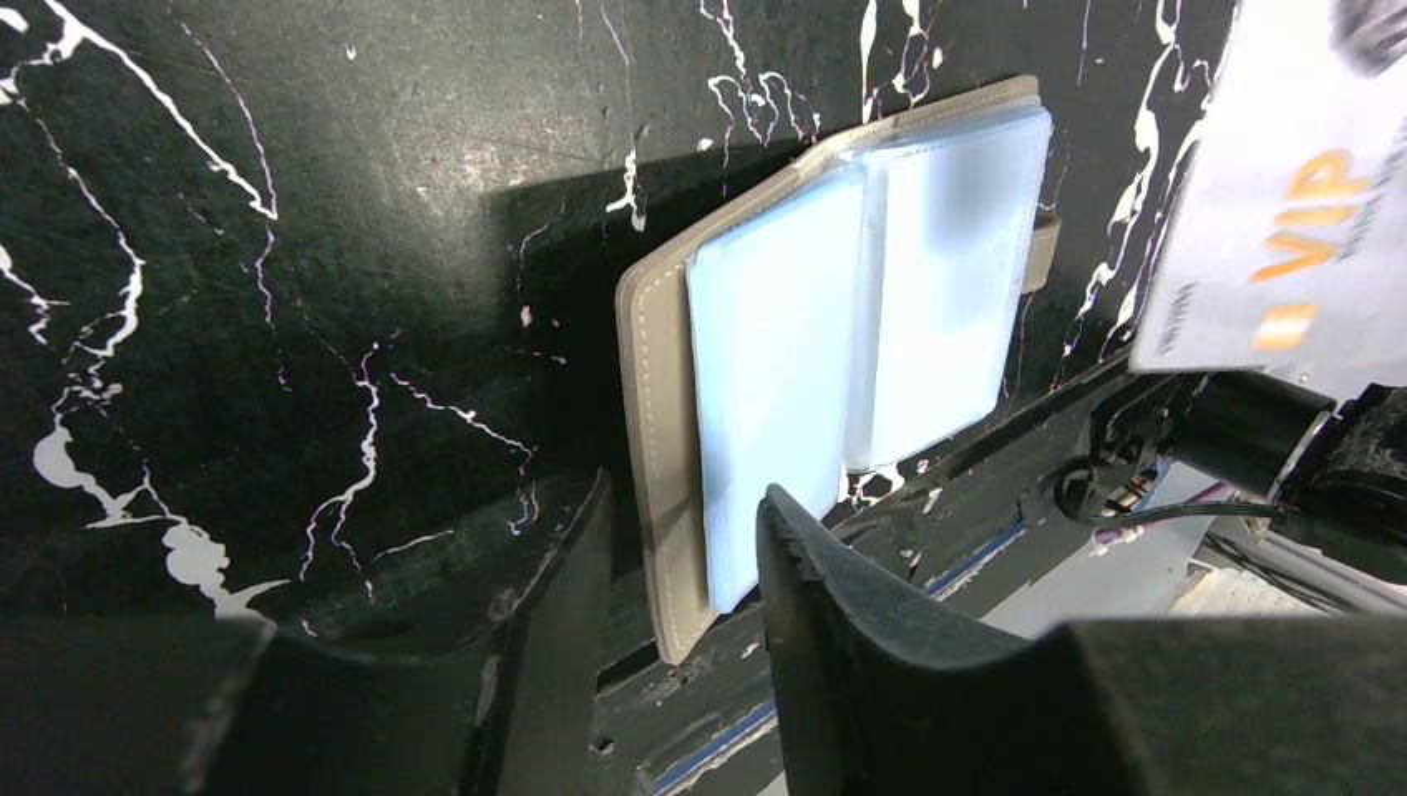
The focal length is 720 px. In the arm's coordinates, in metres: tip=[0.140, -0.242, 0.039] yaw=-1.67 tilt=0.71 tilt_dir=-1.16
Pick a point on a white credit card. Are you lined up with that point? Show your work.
White credit card: at (1281, 264)
Going straight down, the gripper lands at: (679, 490)
Offset right in the image ≈ 0.105 m
Offset up in the image ≈ 0.044 m
Image right, in the arm's axes = (cos(yaw), sin(yaw)) = (cos(-1.67), sin(-1.67)) = (-0.099, -0.995)
Image up, in the arm's axes = (-sin(yaw), cos(yaw)) = (0.995, -0.099)
Move = offset right * image right + offset up * image up = 0.105 * (-0.099, -0.995) + 0.044 * (0.995, -0.099) = (0.033, -0.109) m
Target = tip + move = (0.140, -0.242) + (0.033, -0.109) = (0.173, -0.351) m
Length of the move = sqrt(0.033^2 + (-0.109)^2) = 0.114 m
Lined up (within 0.02 m)? 0.114 >= 0.02, so no
